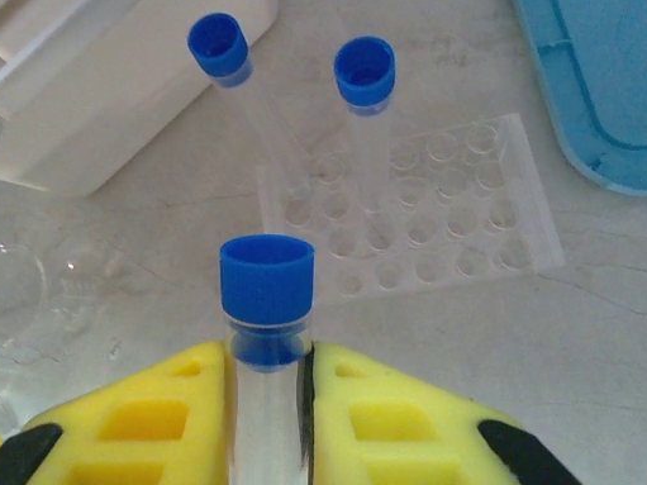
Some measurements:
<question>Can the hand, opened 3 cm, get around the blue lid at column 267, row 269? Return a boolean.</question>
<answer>True</answer>
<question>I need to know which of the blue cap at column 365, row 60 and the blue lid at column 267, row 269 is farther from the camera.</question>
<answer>The blue cap</answer>
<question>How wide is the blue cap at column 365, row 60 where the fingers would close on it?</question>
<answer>Roughly 1.5 cm</answer>
